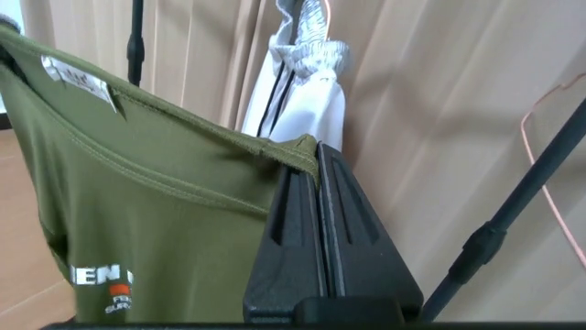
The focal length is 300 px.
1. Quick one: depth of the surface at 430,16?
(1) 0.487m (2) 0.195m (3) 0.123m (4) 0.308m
(1)
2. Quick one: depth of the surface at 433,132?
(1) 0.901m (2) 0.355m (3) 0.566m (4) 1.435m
(3)
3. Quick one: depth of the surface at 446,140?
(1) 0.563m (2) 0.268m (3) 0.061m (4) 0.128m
(1)
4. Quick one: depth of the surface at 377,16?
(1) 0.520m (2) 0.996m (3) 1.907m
(1)
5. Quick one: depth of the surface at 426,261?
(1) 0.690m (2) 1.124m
(1)
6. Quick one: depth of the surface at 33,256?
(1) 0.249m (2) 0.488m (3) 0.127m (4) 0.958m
(4)
